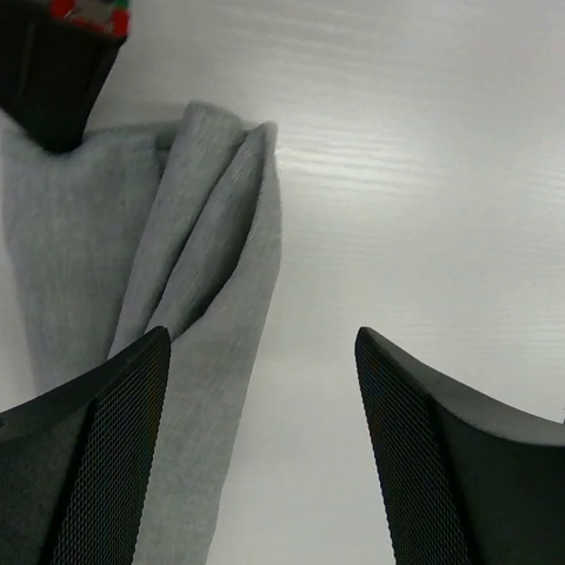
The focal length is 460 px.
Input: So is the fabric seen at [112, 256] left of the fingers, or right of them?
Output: Left, judging by the image.
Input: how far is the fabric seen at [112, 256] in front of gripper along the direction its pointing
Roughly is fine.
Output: About 0.07 m along the axis.
